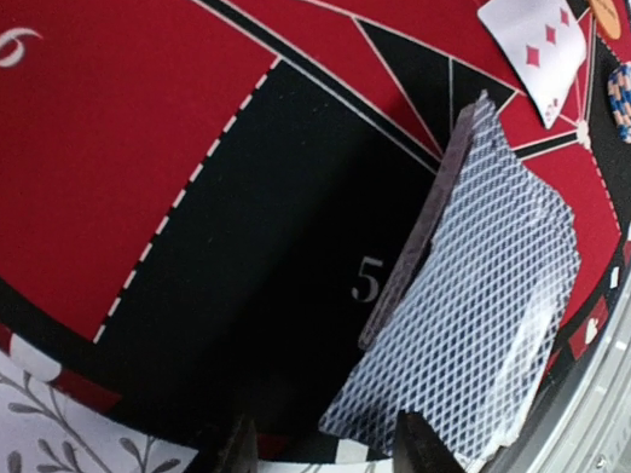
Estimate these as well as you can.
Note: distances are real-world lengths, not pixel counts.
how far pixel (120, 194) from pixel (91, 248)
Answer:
0.014 m.
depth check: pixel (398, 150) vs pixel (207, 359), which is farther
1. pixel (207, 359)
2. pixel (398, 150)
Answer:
2
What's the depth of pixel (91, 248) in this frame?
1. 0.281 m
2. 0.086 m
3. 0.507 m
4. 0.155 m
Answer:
2
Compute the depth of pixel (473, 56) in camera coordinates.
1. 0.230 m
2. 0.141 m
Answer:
2
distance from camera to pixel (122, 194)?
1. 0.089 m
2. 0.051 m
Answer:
1
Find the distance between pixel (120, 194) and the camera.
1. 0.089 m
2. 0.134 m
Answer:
1
